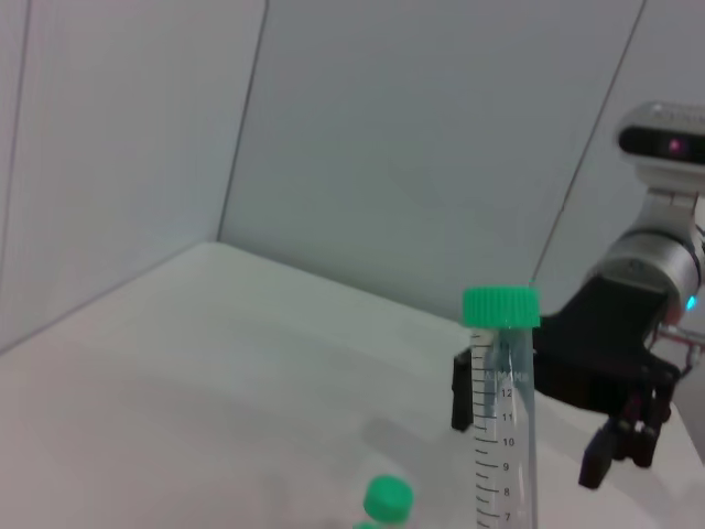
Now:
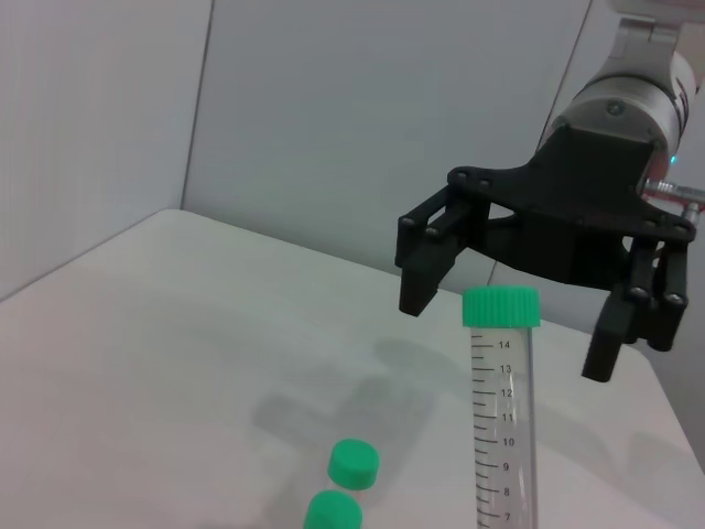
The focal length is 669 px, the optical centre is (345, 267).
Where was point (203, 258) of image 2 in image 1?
[238, 289]
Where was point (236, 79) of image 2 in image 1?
[276, 119]
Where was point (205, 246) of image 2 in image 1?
[240, 277]
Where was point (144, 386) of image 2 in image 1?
[183, 413]
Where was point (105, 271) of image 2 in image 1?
[147, 300]
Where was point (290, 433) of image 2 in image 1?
[320, 465]
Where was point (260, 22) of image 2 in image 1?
[301, 66]
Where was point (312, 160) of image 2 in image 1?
[345, 197]
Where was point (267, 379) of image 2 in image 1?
[298, 411]
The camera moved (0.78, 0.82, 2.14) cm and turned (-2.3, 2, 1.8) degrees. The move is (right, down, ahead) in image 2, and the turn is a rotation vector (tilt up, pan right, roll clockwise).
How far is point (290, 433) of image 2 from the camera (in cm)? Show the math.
In image 1: (320, 465)
Lens distortion: small
With the camera's turn undone = (320, 465) rotated by (2.3, -2, -1.8) degrees = (303, 437)
Disparity in x = 303 - 290 = 13 px
Pixels from centre = 303 - 345 = -42 px
Depth = (focal length * move right - pixels from centre * move ahead) / disparity = (669 * 0.78 - (-42) * 2.14) / 13 = (521.82 - (-89.88)) / 13 = 611.7 / 13 = 47.1 cm
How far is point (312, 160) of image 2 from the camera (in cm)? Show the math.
In image 1: (345, 197)
Lens distortion: small
With the camera's turn undone = (345, 197) rotated by (2.3, -2, -1.8) degrees = (319, 170)
Disparity in y = 170 - 160 = 10 px
Pixels from centre = 170 - 267 = -97 px
Depth = (focal length * move down - pixels from centre * move ahead) / disparity = (669 * 0.82 - (-97) * 2.14) / 10 = (548.58 - (-207.58)) / 10 = 756.16 / 10 = 75.6 cm
